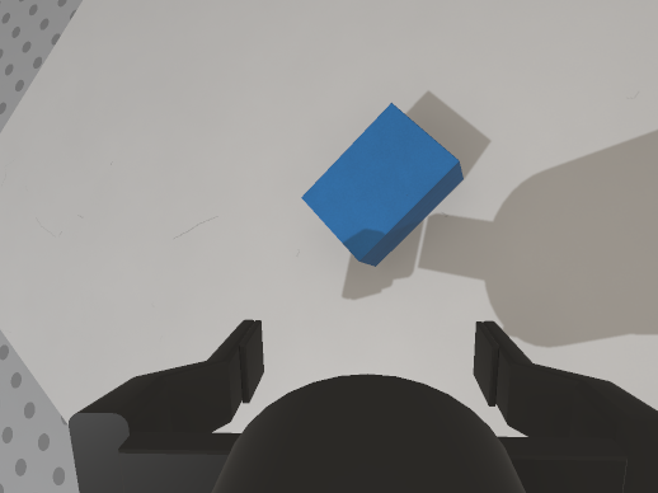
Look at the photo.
<question>Distance-wise, which is closer to the fingertips: the surface at column 59, row 397 or the block located at column 384, row 186?</question>
<answer>the block located at column 384, row 186</answer>
